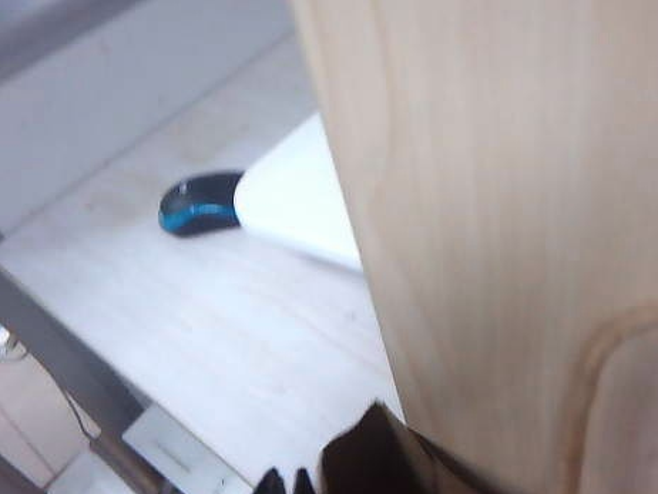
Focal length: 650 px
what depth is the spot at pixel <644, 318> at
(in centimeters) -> 11.8
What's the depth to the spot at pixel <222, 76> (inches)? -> 29.1
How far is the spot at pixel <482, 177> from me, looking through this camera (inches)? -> 4.7
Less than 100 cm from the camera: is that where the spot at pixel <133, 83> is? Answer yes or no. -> yes
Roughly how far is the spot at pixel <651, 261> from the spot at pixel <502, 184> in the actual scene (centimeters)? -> 2.8
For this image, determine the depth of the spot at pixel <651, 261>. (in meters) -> 0.108
